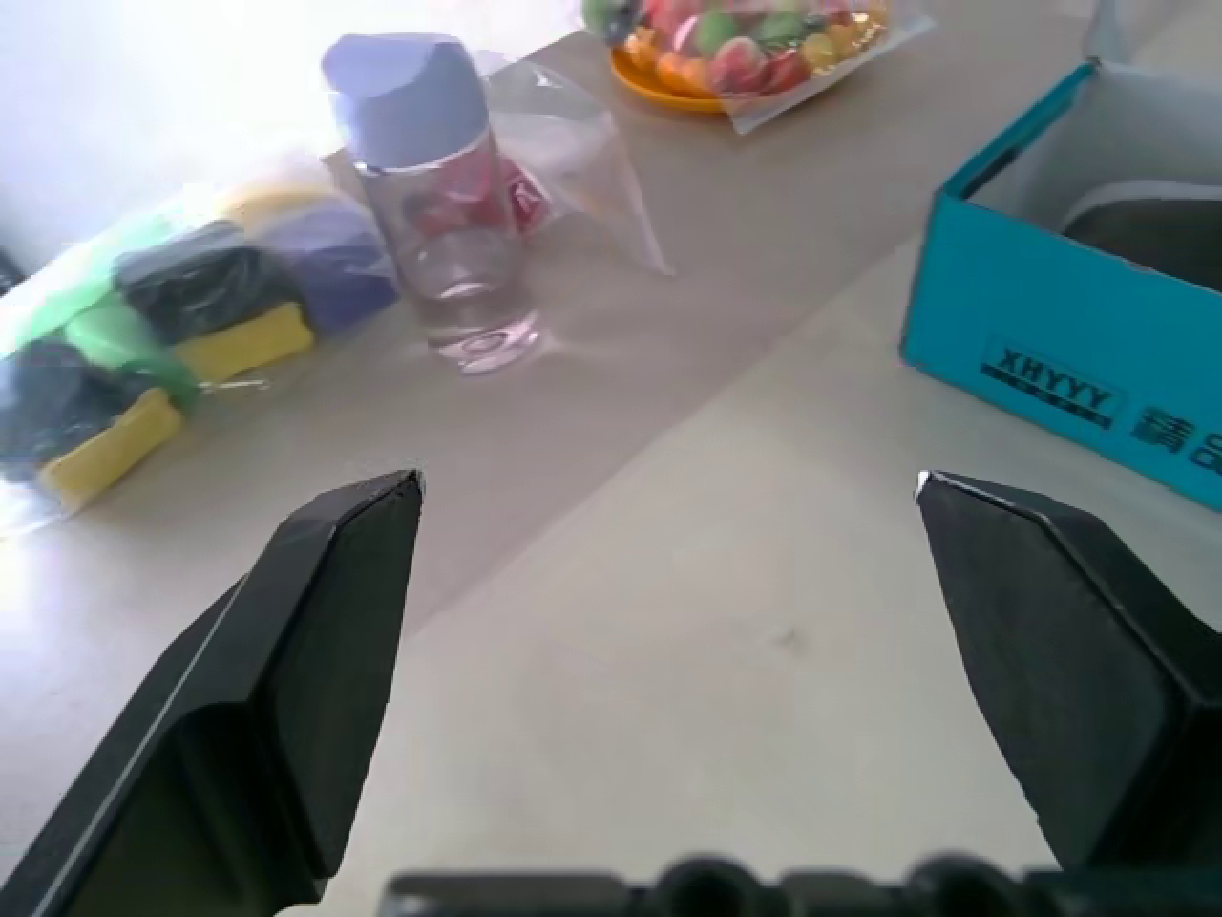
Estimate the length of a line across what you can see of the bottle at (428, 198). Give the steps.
Real span ≈ 5.2 cm
Endpoints: (377, 219), (502, 170)
Span in pixels = √((502 - 377)² + (219 - 170)²) = 134 px
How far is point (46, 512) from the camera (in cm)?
36.1
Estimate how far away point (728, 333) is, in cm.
34.0
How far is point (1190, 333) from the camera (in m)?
0.222
